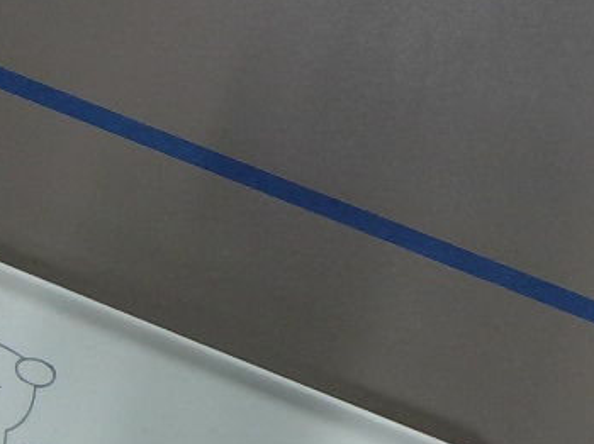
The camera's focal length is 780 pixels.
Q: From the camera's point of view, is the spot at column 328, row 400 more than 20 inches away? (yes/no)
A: no
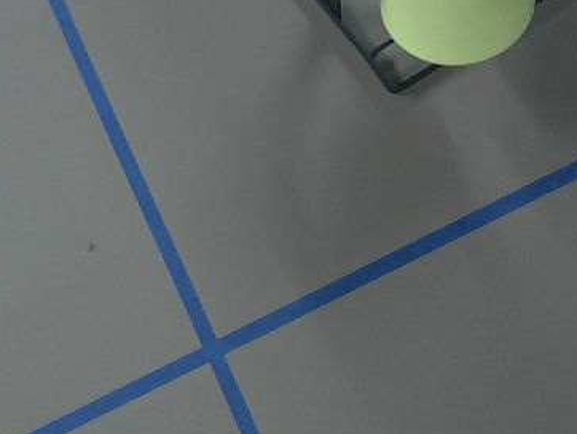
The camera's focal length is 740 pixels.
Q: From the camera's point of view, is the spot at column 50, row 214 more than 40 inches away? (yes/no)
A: no
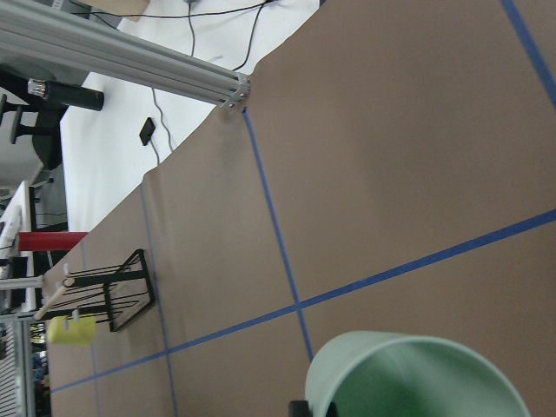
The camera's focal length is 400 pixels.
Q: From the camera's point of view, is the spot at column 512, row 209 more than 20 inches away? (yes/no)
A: no
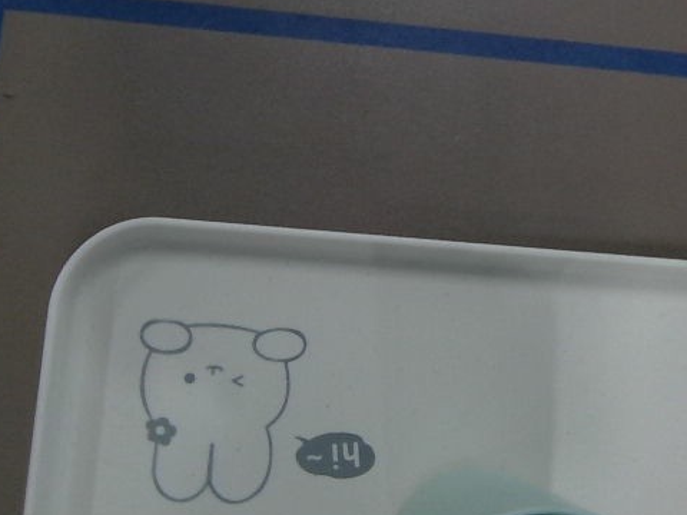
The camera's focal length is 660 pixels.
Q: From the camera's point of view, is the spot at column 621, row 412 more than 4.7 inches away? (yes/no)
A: yes
